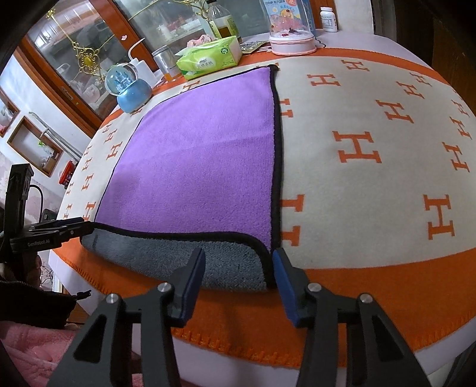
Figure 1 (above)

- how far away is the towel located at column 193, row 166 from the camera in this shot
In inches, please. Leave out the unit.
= 8.0
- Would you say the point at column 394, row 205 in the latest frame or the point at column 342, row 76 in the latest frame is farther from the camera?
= point at column 342, row 76 in the latest frame
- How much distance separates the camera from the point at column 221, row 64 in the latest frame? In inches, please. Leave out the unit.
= 12.3
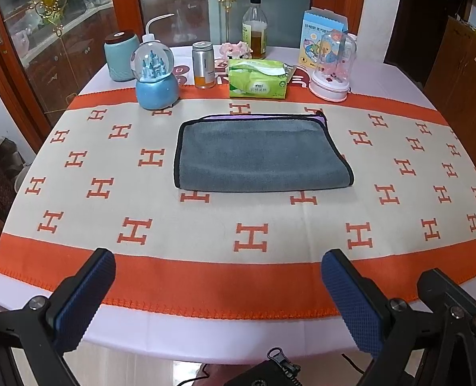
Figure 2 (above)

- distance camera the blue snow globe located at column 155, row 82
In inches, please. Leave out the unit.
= 18.4
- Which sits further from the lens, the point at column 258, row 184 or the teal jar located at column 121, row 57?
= teal jar located at column 121, row 57
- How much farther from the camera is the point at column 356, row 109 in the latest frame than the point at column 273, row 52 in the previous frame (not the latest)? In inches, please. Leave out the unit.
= 9.8
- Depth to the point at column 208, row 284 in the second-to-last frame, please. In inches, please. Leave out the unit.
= 5.3
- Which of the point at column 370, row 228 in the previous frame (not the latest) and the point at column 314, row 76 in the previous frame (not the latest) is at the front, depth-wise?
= point at column 370, row 228 in the previous frame (not the latest)
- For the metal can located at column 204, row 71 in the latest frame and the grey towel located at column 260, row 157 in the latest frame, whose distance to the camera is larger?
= metal can
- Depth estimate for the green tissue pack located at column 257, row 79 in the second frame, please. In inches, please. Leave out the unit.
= 20.0
